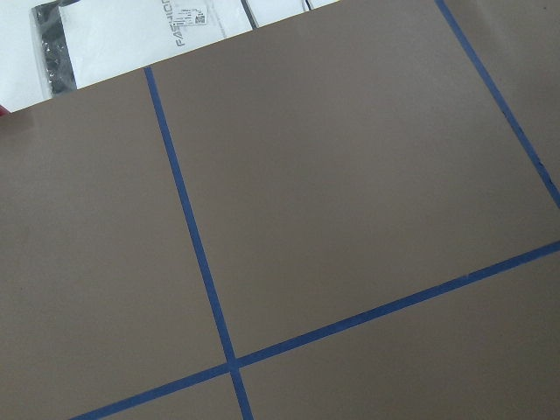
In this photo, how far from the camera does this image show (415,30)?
0.531 metres

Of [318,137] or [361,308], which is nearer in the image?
[361,308]

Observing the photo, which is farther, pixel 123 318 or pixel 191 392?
pixel 123 318

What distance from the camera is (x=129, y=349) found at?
438mm

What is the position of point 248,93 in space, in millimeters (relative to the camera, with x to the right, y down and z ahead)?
(-42, -153, 522)

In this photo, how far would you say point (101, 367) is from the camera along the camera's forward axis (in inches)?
17.13

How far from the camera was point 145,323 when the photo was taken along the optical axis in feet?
1.461

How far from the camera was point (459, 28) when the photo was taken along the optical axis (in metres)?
0.527

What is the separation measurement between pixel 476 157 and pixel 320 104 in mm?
194

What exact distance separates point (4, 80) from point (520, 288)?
80.0 cm

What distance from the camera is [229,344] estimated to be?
0.432 metres

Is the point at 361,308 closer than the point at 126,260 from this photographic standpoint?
Yes

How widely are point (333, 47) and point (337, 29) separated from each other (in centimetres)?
2.9

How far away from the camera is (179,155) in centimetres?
50.2

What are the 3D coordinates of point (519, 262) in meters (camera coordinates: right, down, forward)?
(0.255, 0.054, 0.434)

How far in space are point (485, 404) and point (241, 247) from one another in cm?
29.3

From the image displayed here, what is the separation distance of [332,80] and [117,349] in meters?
0.405

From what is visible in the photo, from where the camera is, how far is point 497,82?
19.68 inches

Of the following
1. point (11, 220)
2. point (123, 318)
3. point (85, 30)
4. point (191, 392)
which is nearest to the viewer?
point (191, 392)

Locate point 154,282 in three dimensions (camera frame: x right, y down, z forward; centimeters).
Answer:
(-14.2, 7.9, 45.8)

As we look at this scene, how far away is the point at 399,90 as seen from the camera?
507mm

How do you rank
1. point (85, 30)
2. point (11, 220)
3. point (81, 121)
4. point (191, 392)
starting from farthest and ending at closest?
point (85, 30), point (81, 121), point (11, 220), point (191, 392)

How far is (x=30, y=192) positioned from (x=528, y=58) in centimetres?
64.2
